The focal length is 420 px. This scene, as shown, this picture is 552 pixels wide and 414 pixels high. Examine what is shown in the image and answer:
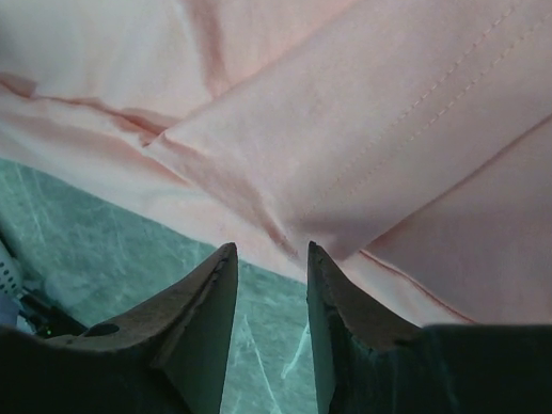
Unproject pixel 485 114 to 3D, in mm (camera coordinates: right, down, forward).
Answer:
(58, -25, 113)

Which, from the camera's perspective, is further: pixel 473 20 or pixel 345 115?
pixel 345 115

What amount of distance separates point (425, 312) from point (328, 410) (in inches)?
3.43

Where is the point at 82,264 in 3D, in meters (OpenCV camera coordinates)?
(-0.175, 0.052, 0.383)

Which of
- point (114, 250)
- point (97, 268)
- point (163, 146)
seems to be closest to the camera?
point (163, 146)

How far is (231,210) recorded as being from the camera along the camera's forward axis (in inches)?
7.24

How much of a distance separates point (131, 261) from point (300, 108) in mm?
216

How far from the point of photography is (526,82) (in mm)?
104

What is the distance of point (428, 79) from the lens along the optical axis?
0.388ft

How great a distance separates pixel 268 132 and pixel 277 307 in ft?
0.35

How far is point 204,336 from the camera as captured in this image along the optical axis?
0.325 feet

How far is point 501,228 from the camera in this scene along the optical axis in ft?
0.42

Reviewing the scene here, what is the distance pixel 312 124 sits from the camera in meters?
0.14

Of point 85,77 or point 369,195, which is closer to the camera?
point 369,195

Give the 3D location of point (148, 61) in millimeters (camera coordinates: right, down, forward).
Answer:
(-56, -65, 186)

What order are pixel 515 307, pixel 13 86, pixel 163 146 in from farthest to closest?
1. pixel 13 86
2. pixel 163 146
3. pixel 515 307

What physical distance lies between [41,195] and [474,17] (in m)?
0.36

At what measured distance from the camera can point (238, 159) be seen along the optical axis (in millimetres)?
170

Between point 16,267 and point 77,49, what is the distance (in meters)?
0.40

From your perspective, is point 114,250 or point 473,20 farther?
point 114,250

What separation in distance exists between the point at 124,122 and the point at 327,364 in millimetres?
169

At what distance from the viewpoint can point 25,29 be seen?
0.778ft

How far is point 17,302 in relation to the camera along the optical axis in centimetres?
53.4
